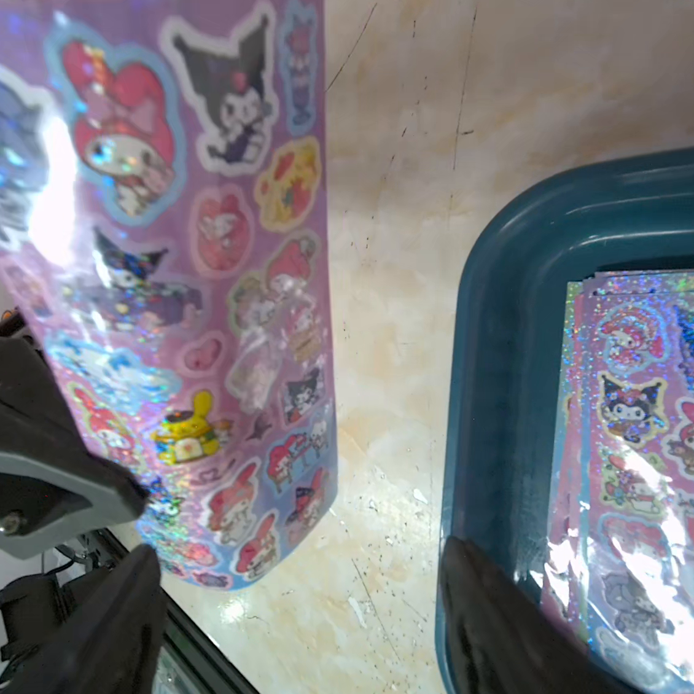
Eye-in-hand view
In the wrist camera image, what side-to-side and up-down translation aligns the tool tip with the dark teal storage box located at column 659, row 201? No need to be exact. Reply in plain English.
Depth aside, aligning with the dark teal storage box located at column 659, row 201 needs a move of 14 centimetres right and 6 centimetres up.

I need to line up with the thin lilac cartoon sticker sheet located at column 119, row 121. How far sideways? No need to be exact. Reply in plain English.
Measured sideways from the fingers, the position of the thin lilac cartoon sticker sheet located at column 119, row 121 is 3 centimetres left.

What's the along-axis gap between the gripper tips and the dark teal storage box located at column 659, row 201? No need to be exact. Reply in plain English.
Only counting the approach direction, the dark teal storage box located at column 659, row 201 is forward of the fingertip plane by 11 centimetres.

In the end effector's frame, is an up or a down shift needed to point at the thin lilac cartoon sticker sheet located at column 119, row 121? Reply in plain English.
In the tool frame, the vertical direction toward the thin lilac cartoon sticker sheet located at column 119, row 121 is up.

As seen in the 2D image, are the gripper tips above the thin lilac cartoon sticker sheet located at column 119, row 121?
No.

